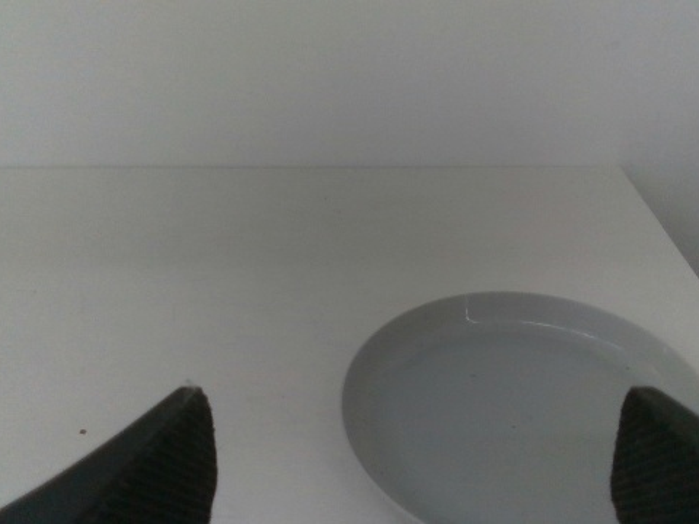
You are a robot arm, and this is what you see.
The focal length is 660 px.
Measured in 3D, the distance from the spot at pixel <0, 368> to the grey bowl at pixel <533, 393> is 11.7 inches.
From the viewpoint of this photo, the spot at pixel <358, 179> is 24.1 inches away.
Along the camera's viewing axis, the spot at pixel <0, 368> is 15.0 inches out.
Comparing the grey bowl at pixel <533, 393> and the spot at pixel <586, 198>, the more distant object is the spot at pixel <586, 198>.
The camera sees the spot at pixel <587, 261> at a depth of 18.7 inches.
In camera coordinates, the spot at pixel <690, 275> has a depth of 17.9 inches.
